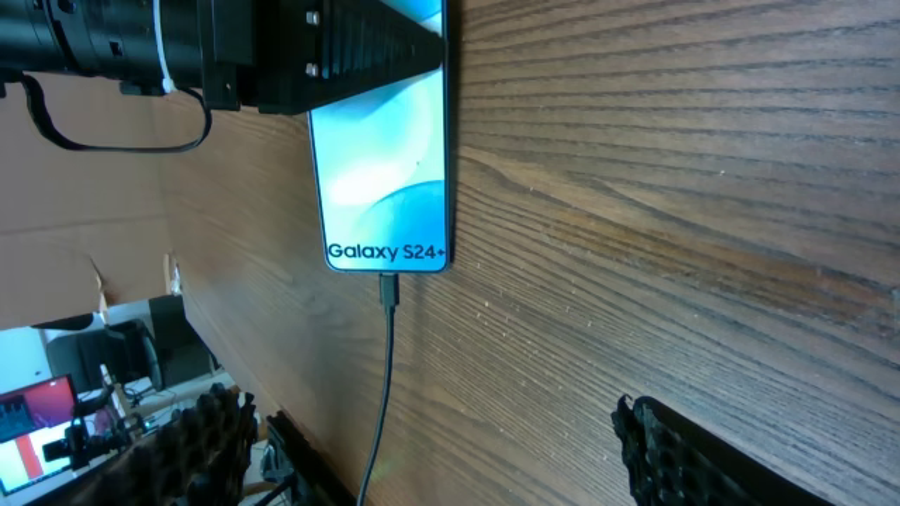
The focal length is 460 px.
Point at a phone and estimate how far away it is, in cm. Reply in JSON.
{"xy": [380, 131], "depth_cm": 24.4}
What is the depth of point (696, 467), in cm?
7.0
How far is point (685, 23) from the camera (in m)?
0.16
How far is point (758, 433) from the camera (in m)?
0.17
